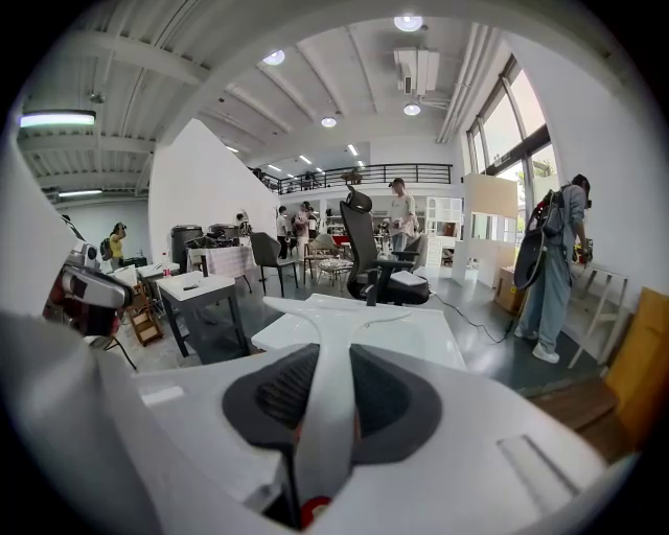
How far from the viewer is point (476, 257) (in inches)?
86.41

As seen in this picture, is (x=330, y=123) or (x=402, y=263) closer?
(x=402, y=263)

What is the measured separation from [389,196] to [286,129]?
193.63 inches

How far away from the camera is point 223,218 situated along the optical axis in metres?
3.291

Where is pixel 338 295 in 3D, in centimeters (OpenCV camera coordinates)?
(3.1, 38.0, 206.6)

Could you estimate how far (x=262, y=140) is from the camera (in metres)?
5.546

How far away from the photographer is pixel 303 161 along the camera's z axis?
602.8 centimetres

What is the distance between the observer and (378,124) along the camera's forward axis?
4685 millimetres

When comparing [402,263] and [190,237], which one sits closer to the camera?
[402,263]

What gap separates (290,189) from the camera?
629.1 centimetres

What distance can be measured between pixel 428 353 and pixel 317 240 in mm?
2392

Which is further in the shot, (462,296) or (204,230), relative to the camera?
(204,230)

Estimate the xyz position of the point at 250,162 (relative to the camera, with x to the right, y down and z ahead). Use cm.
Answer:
(-392.3, -478.4, 599.8)

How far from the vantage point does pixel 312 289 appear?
2256 mm

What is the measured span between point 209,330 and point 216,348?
0.294 metres

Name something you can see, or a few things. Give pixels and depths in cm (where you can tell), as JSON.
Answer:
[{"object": "handle", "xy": [332, 356]}, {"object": "sink", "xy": [423, 332], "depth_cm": 48.4}]

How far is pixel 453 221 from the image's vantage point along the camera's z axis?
12.180 feet

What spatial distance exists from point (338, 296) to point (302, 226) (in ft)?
7.074
